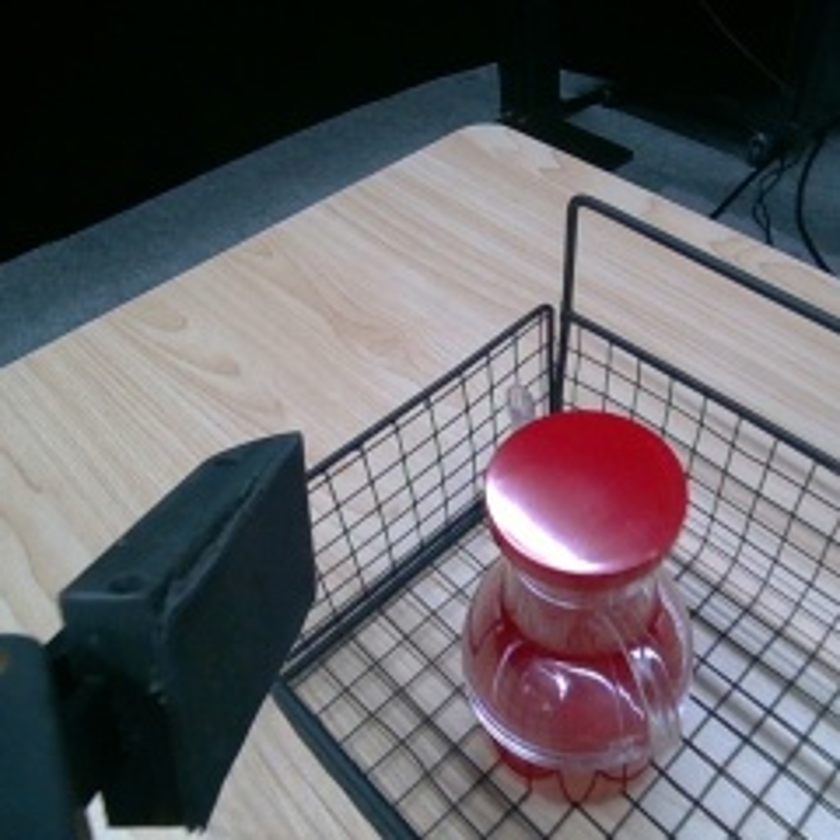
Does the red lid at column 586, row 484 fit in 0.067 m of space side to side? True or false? True
